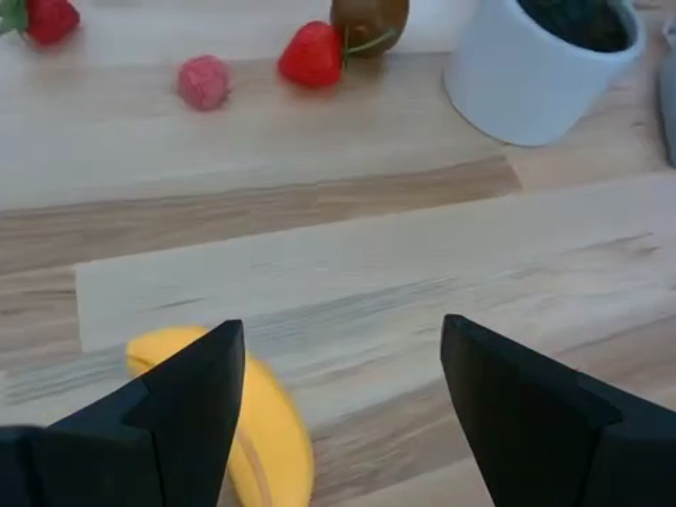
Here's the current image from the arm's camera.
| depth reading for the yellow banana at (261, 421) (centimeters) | 16.5 |
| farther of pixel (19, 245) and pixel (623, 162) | pixel (623, 162) |
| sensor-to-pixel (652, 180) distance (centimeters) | 34.3 |
